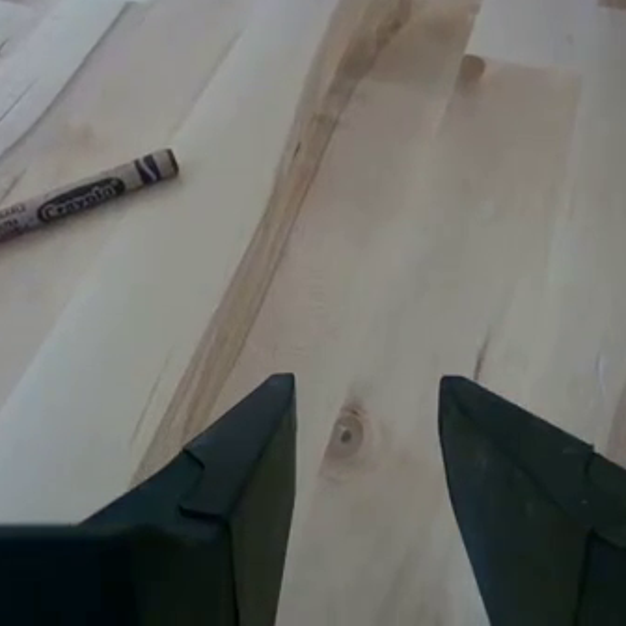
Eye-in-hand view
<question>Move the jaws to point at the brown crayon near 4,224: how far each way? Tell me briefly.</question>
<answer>About 110 mm left and 11 mm up.</answer>
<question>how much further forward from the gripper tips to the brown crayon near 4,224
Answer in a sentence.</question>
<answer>The brown crayon near 4,224 is 92 mm ahead.</answer>
